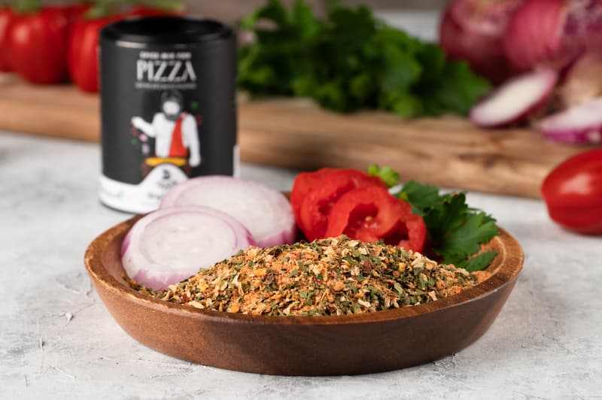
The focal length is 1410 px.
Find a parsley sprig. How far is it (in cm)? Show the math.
Location: (448, 222)
Edge pixels: (372, 165), (492, 260)
Apparent size = √((492 - 372)² + (260 - 165)²) = 153 px
True size ≈ 6.6 cm
Depth = focal length · true size / apparent size = 1410 · 6.6 / 153 = 60.8 cm
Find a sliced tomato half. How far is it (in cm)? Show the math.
Location: (376, 219)
Edge pixels: (331, 207), (426, 231)
Apparent size = √((426 - 331)² + (231 - 207)²) = 98 px
True size ≈ 4.1 cm
Depth = focal length · true size / apparent size = 1410 · 4.1 / 98 = 59.0 cm
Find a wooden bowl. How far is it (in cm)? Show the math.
Location: (305, 334)
Edge pixels: (115, 319), (488, 325)
Apparent size = √((488 - 115)² + (325 - 319)²) = 373 px
True size ≈ 13.6 cm
Depth = focal length · true size / apparent size = 1410 · 13.6 / 373 = 51.4 cm
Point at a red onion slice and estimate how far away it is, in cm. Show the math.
Location: (240, 206)
Edge pixels: (177, 185), (296, 228)
Apparent size = √((296 - 177)² + (228 - 185)²) = 127 px
True size ≈ 5.5 cm
Depth = focal length · true size / apparent size = 1410 · 5.5 / 127 = 61.1 cm
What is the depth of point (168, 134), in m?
0.675
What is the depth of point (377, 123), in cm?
83.0
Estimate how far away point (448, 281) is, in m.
0.541
